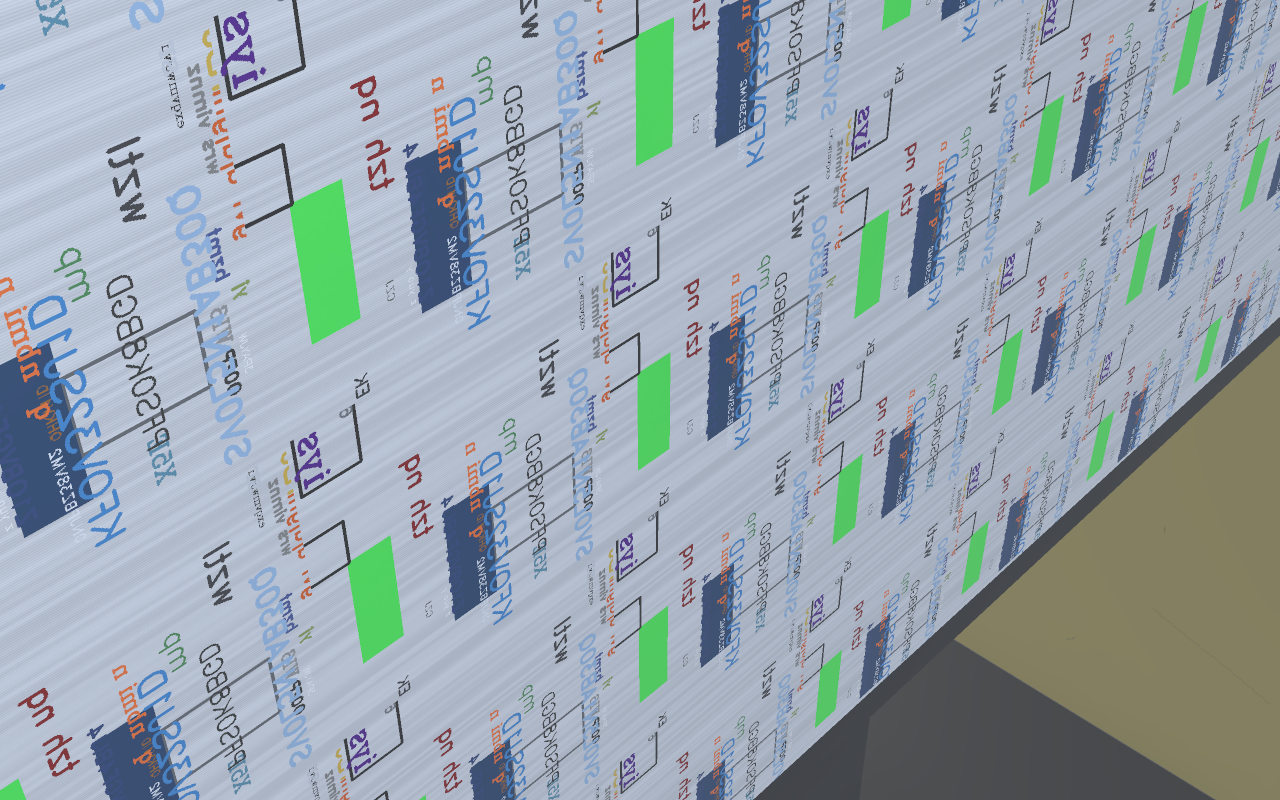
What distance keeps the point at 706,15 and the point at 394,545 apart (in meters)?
0.084

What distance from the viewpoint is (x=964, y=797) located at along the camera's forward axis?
462mm

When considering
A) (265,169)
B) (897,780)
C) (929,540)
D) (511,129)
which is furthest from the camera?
(897,780)

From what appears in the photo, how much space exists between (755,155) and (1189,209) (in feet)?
0.617

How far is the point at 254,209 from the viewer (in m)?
0.182

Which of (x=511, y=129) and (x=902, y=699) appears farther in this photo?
(x=902, y=699)

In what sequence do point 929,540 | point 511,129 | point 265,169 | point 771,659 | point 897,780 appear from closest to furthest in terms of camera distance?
point 265,169 < point 511,129 < point 771,659 < point 929,540 < point 897,780

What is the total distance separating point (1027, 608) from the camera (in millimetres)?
532

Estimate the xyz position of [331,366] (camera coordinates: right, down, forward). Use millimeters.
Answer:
(-38, -4, 202)

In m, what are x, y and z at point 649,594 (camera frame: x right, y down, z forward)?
(0.002, 0.034, 0.285)

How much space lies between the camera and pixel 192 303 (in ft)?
0.594

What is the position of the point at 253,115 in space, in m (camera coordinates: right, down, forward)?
(-0.041, -0.030, 0.176)

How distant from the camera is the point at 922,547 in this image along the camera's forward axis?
1.204ft

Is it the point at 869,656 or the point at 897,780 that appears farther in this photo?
the point at 897,780

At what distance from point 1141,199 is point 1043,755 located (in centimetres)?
17.8

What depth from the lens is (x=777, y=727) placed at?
1.153 feet

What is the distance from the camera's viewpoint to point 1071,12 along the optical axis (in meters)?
0.307

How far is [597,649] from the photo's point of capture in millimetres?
280

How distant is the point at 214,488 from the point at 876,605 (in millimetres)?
198

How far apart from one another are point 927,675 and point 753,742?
0.540 ft

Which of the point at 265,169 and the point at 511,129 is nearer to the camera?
the point at 265,169

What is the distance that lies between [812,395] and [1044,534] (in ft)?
0.499

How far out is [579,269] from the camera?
23.0cm
